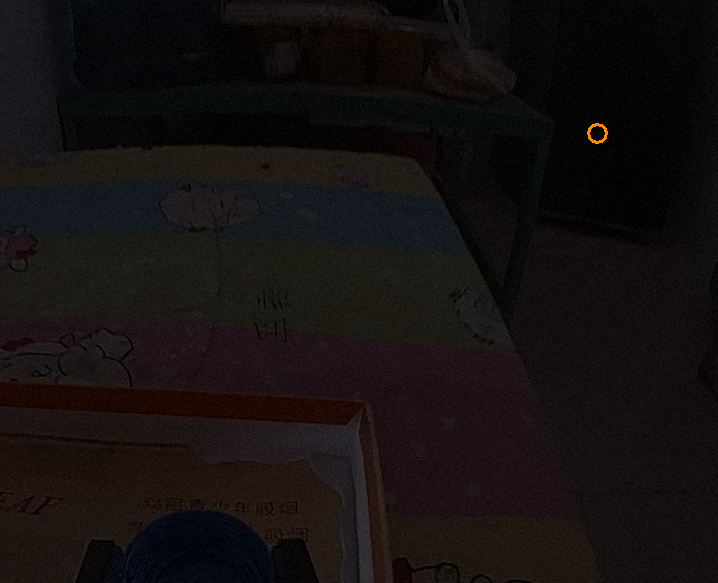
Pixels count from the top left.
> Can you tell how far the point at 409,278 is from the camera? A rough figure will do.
About 443 millimetres
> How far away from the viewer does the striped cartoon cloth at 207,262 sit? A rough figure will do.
About 427 millimetres
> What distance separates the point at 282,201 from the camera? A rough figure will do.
About 544 millimetres
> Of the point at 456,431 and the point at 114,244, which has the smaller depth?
The point at 456,431
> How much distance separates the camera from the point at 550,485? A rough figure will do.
About 281 millimetres
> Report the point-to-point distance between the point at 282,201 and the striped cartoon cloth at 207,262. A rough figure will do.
About 137 millimetres
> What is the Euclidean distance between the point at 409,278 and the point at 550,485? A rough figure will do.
About 200 millimetres
